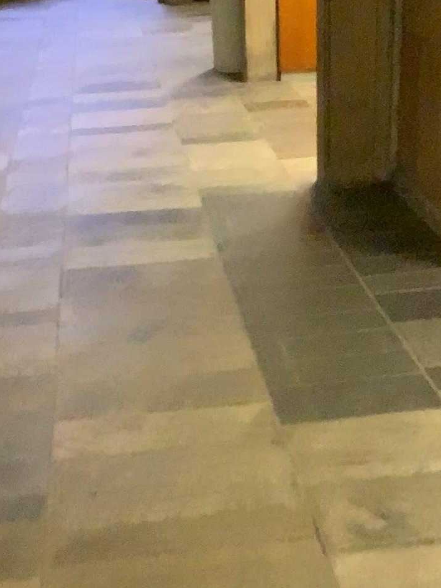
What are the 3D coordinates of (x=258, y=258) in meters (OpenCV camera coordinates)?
(0.14, -0.13, 3.72)

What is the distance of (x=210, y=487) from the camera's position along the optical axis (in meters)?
2.37

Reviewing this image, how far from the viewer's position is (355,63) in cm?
426

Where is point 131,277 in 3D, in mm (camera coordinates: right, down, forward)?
(-321, -61, 3590)

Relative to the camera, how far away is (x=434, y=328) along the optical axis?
3.12 meters

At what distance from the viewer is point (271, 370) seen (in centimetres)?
289

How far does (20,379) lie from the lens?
2895 millimetres

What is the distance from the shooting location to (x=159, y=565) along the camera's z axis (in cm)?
211

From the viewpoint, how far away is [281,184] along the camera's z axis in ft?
14.9

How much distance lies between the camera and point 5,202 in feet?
14.5

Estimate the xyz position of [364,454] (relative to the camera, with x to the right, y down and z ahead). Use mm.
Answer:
(358, 398, 2480)

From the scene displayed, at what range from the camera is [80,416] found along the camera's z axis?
269cm
